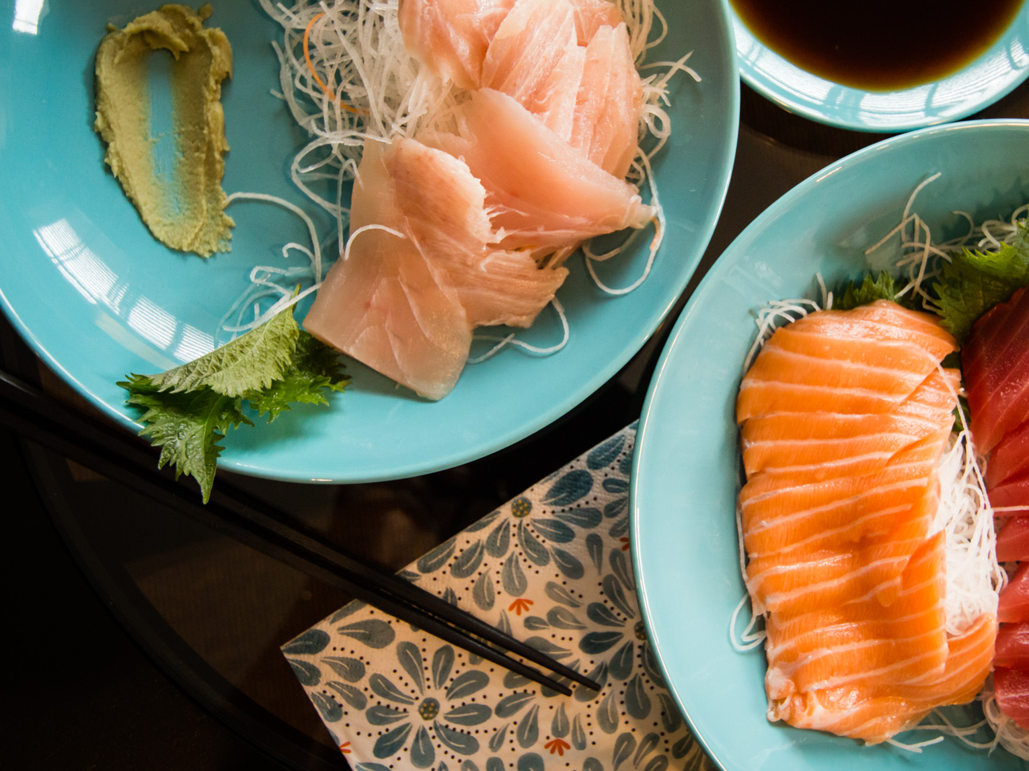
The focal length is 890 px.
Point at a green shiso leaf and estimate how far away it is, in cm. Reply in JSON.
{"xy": [222, 393], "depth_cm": 26.0}
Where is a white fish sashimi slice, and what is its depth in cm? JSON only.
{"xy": [391, 300], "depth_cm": 28.0}
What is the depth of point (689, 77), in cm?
28.7
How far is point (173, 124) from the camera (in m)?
0.298
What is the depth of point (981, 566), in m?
0.282
